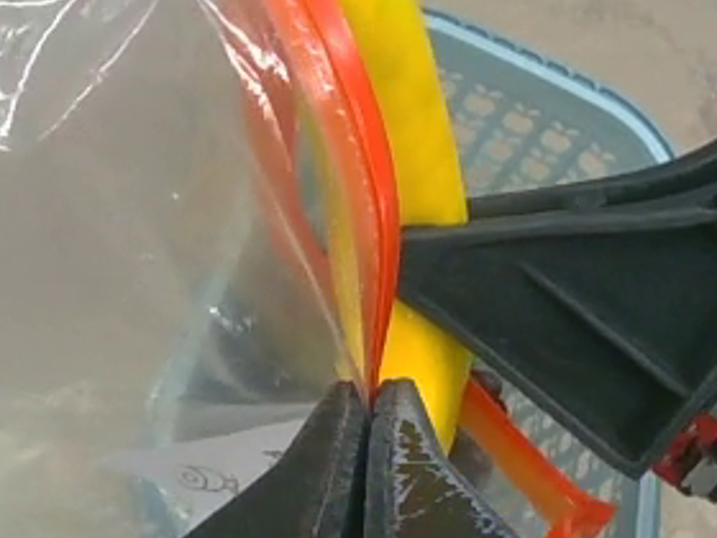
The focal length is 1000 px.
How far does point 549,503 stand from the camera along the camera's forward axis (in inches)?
9.78

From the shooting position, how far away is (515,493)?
0.255m

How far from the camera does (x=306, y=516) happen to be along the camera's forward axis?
0.093 m

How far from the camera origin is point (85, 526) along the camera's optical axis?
28.5cm

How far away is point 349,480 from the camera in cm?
10.3

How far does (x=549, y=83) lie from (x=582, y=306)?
268 millimetres

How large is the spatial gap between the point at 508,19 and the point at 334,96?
2.238 ft

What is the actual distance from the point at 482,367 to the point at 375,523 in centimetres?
17.9

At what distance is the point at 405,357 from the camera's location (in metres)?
0.241

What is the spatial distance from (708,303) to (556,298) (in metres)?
0.034

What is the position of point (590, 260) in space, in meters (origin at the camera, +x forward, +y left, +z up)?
(0.227, -0.054, 0.002)

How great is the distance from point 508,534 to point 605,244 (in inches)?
5.78

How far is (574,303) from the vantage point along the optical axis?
0.227 m

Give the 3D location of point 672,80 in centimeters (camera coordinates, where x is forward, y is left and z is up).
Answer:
(78.3, -25.3, 15.2)

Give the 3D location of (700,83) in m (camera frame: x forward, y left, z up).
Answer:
(0.793, -0.280, 0.152)

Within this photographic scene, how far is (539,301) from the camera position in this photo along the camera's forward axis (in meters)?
0.232

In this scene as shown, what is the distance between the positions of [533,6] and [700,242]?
590mm

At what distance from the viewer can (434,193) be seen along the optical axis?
234 mm
